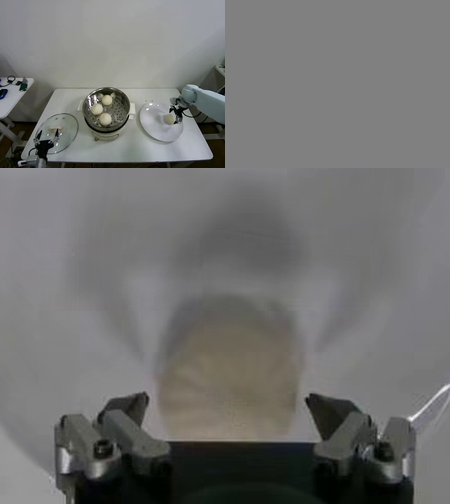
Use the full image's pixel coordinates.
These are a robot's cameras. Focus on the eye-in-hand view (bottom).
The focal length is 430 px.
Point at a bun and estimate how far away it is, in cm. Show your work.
Position in the image: (231, 366)
Opposite edges: (159, 367), (301, 369)
Size in the image = √((301 - 159)² + (369 - 367)²) = 142 px
True size ≈ 8.6 cm
Distance from the camera = focal length · true size / size in the image = 430 · 8.6 / 142 = 26.0 cm
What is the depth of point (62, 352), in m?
0.25
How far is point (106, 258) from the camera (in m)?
0.25
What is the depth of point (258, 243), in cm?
25.9
